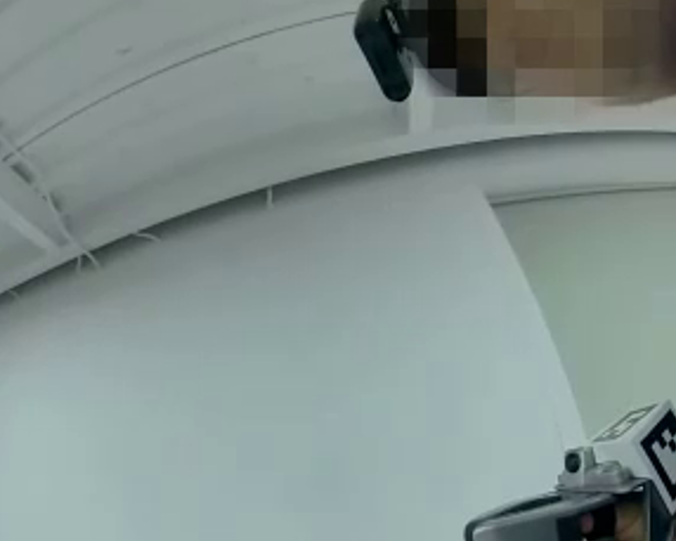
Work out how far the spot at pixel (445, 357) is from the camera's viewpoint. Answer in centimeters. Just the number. 122.3
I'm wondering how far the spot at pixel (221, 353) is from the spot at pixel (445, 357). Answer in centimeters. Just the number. 88.1
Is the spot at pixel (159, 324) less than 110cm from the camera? Nope
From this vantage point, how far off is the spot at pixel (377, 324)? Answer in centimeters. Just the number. 134.0
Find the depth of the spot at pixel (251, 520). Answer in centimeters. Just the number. 98.0
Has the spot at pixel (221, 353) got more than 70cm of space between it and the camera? Yep
